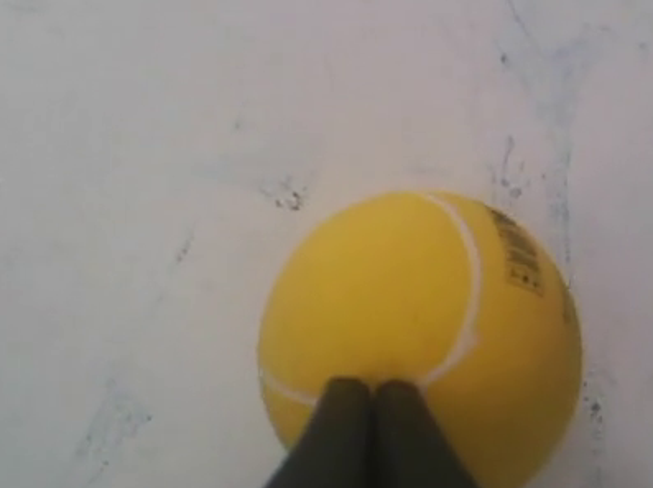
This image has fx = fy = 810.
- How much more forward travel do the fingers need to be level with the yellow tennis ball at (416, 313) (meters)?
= 0.022
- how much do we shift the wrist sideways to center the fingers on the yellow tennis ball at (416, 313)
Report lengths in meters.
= right by 0.008
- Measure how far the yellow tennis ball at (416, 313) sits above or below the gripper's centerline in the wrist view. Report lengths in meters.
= up by 0.011
